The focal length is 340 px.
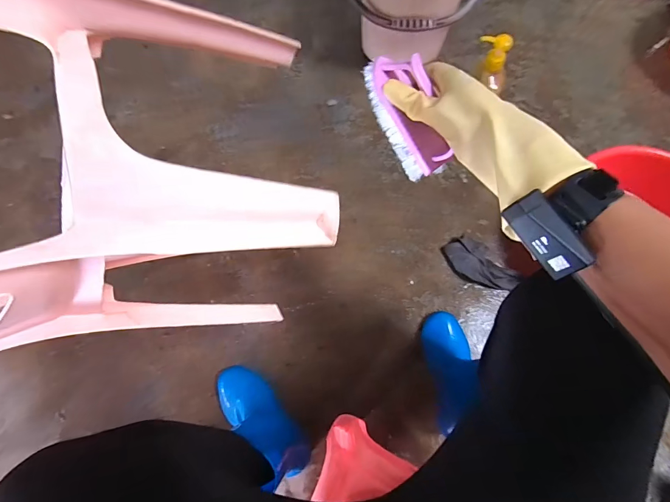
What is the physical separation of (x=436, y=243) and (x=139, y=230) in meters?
0.62

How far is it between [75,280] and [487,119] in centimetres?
43.9

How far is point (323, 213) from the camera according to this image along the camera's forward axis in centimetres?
45.0

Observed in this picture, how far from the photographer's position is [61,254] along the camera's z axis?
0.32m

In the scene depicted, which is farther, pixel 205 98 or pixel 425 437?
pixel 205 98

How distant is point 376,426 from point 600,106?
3.545 feet

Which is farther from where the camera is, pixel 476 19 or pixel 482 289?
pixel 476 19

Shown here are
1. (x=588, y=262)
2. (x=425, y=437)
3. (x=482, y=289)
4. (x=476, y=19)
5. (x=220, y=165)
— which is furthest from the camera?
(x=476, y=19)

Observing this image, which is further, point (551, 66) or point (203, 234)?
point (551, 66)

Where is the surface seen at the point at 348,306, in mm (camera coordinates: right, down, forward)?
(30, 120, 749)

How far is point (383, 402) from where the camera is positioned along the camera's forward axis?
705mm

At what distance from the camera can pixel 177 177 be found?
1.218 feet

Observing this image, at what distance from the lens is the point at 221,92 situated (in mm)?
952

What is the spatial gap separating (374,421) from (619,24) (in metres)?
1.26

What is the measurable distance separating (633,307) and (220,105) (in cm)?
98.7

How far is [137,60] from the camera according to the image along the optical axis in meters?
0.94

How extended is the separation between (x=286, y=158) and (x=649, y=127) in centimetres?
95.1

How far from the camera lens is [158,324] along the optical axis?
18.28 inches

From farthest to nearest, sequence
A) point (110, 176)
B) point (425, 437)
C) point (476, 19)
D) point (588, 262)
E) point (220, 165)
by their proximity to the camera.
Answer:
point (476, 19)
point (220, 165)
point (425, 437)
point (110, 176)
point (588, 262)

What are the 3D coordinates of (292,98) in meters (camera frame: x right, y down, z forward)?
(-0.115, -0.416, 0.938)

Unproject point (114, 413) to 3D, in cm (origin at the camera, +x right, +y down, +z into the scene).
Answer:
(-45.2, 33.3, 70.4)

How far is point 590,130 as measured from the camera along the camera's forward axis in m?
0.95

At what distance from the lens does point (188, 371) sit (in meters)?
0.72
